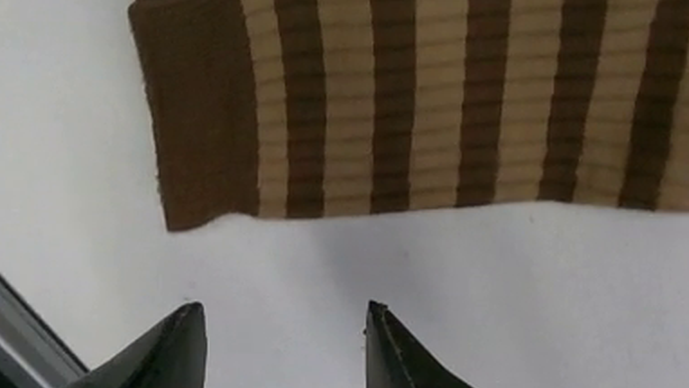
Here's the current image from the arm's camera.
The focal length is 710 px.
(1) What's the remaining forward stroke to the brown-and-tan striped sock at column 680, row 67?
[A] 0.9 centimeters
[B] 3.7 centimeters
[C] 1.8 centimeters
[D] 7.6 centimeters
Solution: D
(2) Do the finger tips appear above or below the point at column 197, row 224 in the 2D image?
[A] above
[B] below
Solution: B
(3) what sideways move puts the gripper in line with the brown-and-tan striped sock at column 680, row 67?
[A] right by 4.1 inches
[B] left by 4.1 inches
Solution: A
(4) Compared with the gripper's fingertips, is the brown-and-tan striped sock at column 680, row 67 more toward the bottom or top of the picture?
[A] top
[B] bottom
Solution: A
